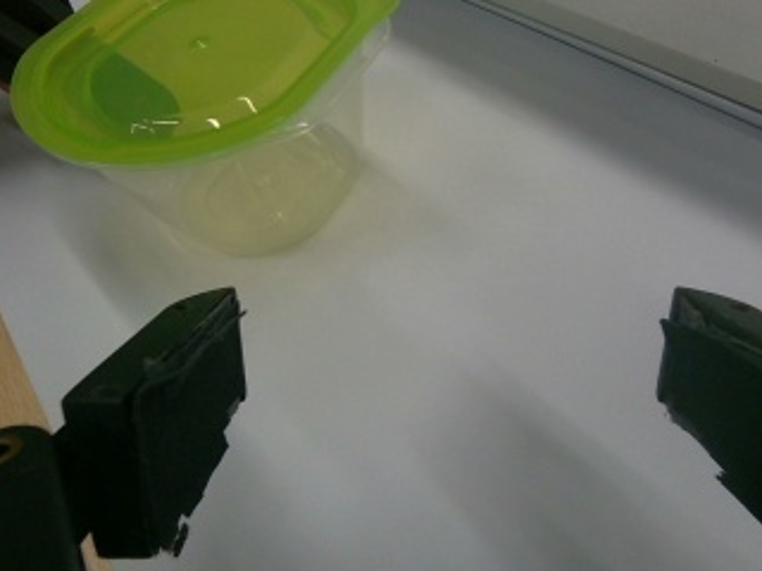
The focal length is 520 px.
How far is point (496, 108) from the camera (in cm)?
21.1
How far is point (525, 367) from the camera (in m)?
0.15
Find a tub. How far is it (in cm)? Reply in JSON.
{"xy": [198, 82], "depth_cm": 15.2}
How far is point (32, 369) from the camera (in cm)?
17.3
